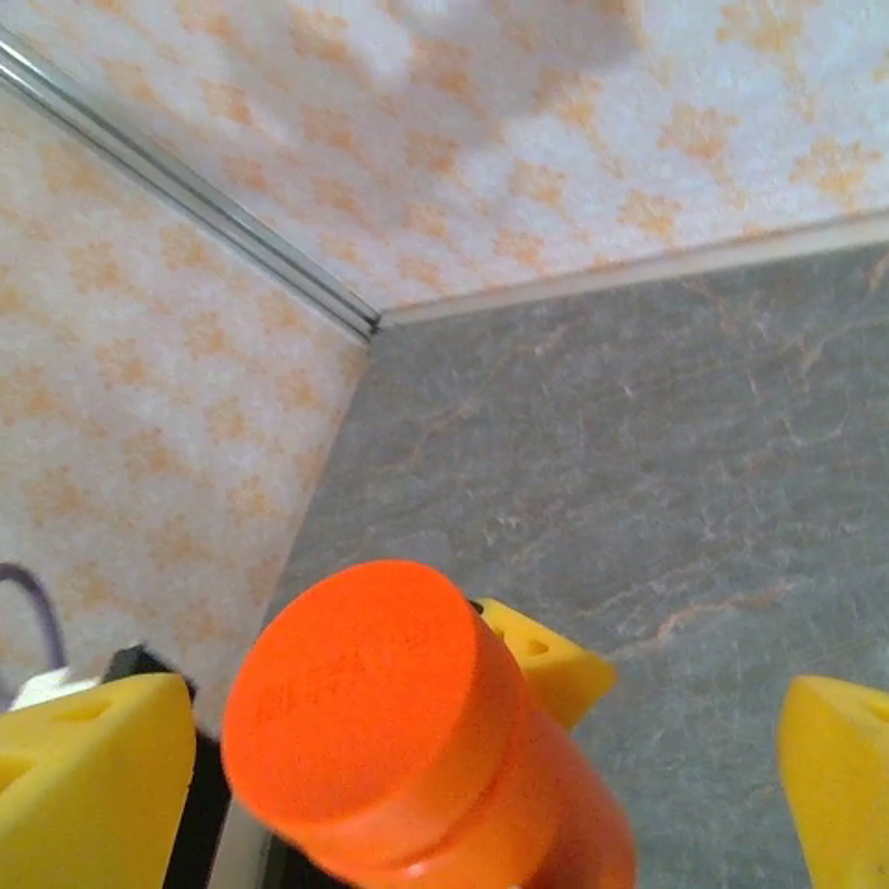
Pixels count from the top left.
From this photo, how wide is the orange cap at column 376, row 699? [centimeters] Format: JSON

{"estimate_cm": 4.5}

What's the distance to the orange cap at column 376, row 699 from the camera position? [centimeters] Format: JSON

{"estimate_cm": 11.8}

